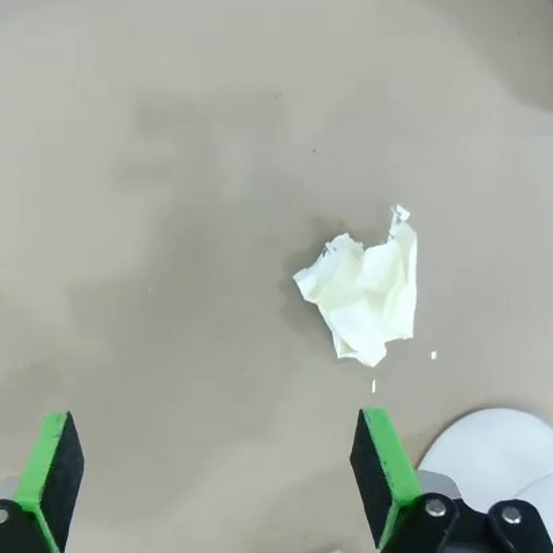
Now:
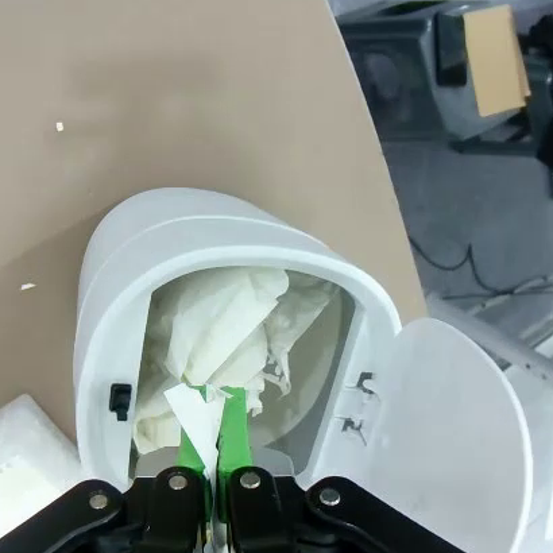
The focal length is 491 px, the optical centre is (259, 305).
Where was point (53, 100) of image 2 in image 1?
[434, 335]
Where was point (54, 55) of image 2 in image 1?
[442, 298]
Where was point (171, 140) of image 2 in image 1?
[503, 373]
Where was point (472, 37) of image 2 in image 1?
out of view
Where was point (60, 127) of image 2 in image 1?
[434, 357]
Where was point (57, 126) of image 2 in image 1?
[432, 356]
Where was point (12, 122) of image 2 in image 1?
[399, 348]
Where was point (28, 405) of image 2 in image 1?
out of view
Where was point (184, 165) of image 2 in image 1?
[506, 391]
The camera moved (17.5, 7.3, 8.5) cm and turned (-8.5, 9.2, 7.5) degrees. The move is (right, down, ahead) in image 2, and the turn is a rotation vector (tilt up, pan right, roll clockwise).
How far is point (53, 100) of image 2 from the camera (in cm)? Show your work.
In image 1: (434, 335)
Lens distortion: too large to triangulate
Depth by eye ~ 23.6 cm
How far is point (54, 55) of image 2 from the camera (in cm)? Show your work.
In image 1: (442, 298)
Lens distortion: too large to triangulate
Depth by eye ~ 22.7 cm
